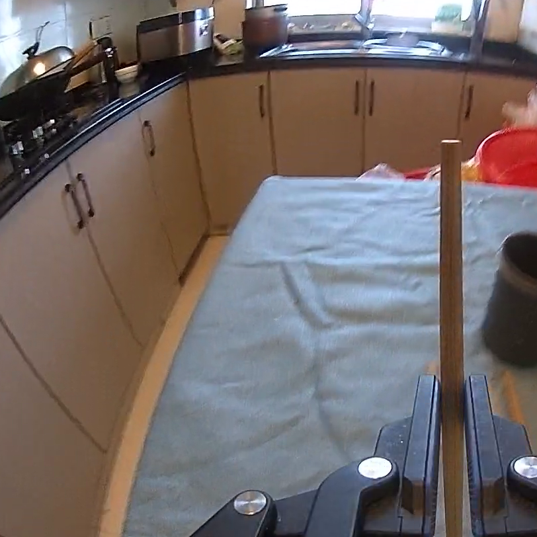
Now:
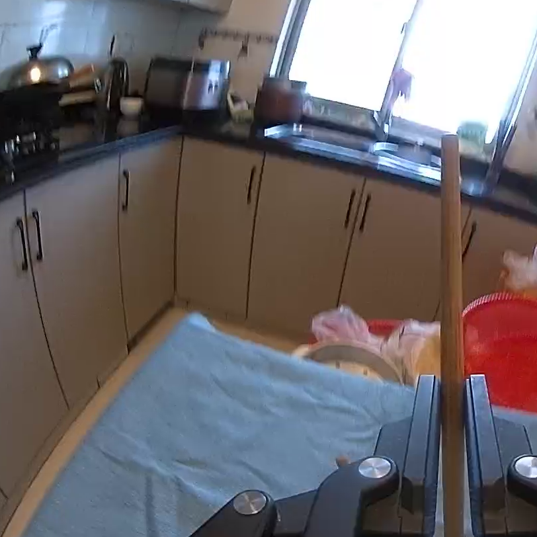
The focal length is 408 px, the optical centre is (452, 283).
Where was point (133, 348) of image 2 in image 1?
[184, 282]
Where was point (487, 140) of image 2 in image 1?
[464, 17]
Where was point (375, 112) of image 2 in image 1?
[357, 14]
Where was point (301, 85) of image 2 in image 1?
[282, 8]
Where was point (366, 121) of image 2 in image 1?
[350, 24]
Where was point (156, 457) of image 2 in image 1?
[284, 254]
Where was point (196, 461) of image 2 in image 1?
[317, 248]
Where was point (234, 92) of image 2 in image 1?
[219, 34]
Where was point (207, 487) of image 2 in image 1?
[331, 259]
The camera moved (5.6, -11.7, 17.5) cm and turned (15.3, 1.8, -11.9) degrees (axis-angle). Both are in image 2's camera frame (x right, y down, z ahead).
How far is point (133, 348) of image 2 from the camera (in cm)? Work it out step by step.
Match in image 1: (184, 282)
Lens distortion: too large to triangulate
Depth by eye ≈ 116.3 cm
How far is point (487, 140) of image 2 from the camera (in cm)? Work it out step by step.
Match in image 1: (464, 17)
Lens distortion: too large to triangulate
Depth by eye ≈ 180.3 cm
